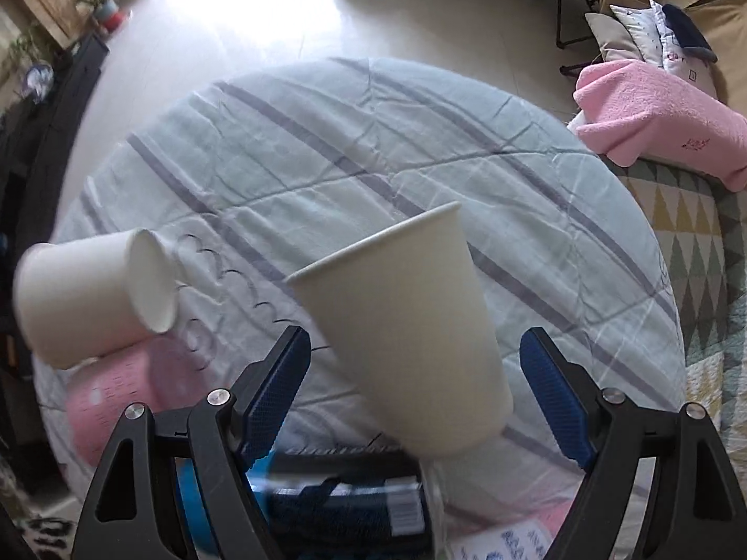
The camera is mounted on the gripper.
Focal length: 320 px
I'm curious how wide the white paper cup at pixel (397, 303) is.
roughly 55 millimeters
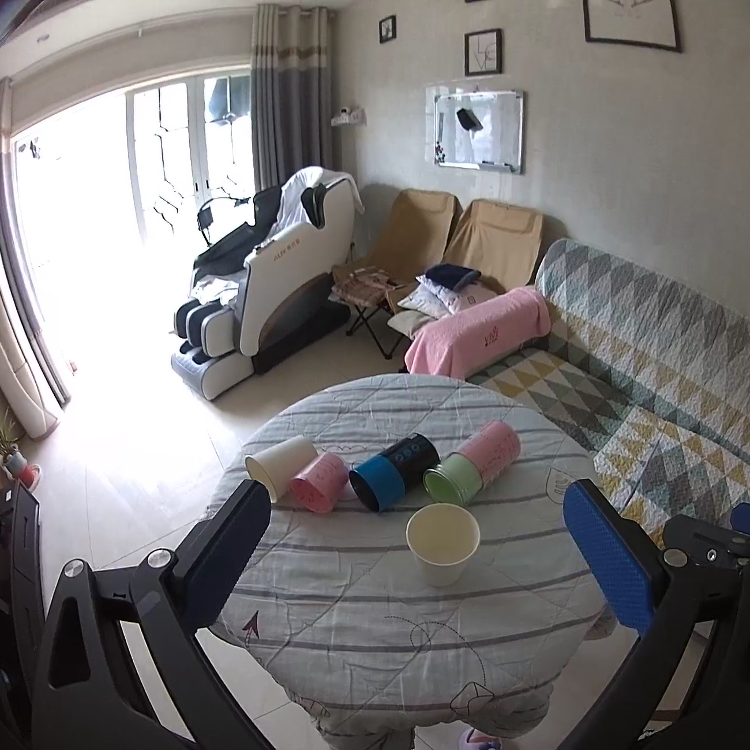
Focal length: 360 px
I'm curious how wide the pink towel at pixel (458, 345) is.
roughly 209 millimeters
